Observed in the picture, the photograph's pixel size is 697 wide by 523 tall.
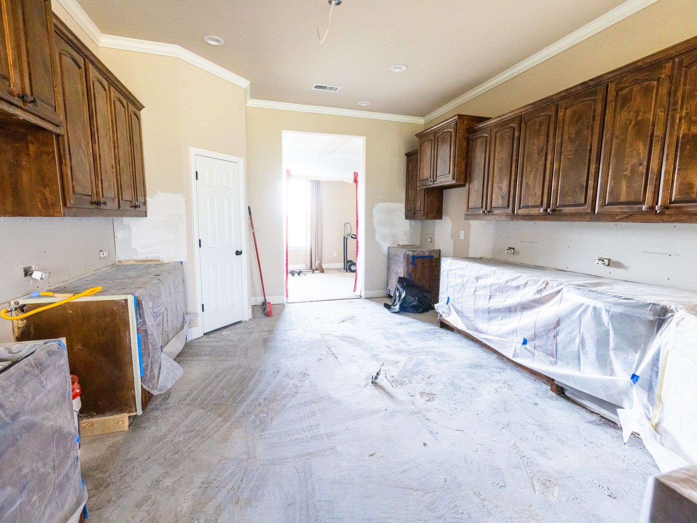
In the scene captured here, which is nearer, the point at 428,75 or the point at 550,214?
the point at 550,214

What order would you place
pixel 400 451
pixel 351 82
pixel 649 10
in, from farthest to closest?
pixel 351 82 > pixel 649 10 > pixel 400 451

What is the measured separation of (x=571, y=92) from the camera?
256 cm

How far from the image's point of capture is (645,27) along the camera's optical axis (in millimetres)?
2386

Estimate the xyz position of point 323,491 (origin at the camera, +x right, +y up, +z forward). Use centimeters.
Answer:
(-13, -118, 162)

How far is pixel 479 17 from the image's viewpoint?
2.68 metres

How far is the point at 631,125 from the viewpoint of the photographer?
2177 mm

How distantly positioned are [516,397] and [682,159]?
1916mm

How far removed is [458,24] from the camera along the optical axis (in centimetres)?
279

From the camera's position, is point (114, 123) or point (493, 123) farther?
point (493, 123)

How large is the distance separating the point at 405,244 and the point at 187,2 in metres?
4.19

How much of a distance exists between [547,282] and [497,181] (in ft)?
4.23

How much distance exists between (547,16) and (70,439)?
4172mm

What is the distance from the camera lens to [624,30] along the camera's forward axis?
8.25 ft

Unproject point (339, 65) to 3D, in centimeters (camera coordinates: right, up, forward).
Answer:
(-10, 222, 356)

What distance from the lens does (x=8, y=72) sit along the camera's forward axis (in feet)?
4.61

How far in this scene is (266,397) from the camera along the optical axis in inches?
96.6

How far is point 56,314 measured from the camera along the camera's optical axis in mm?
1879

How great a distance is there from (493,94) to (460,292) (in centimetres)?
247

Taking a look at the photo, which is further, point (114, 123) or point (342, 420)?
point (114, 123)

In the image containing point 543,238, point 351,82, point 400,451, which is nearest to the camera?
point 400,451

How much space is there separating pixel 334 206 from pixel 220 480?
7.64 m

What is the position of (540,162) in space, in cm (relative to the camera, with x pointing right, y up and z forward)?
(173, 90, 286)
